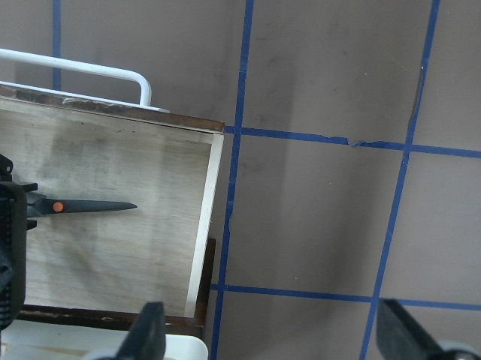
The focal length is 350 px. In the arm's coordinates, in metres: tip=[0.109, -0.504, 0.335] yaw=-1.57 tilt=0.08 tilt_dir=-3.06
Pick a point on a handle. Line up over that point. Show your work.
Handle: at (13, 55)
Where the gripper would land: (249, 181)
Offset right in the image ~ -0.219 m
Offset up in the image ~ 0.147 m
Image right, in the arm's axes = (cos(yaw), sin(yaw)) = (cos(-1.57), sin(-1.57)) = (0.001, -1.000)
Image up, in the arm's axes = (-sin(yaw), cos(yaw)) = (1.000, 0.001)
Move = offset right * image right + offset up * image up = -0.219 * (0.001, -1.000) + 0.147 * (1.000, 0.001) = (0.147, 0.219) m
New position = tip + move = (0.109, -0.504) + (0.147, 0.219) = (0.256, -0.285) m
Distance to move = sqrt(0.147**2 + 0.219**2) = 0.264 m
Lined up to begin with (within 0.02 m)? 0.264 >= 0.02, so no
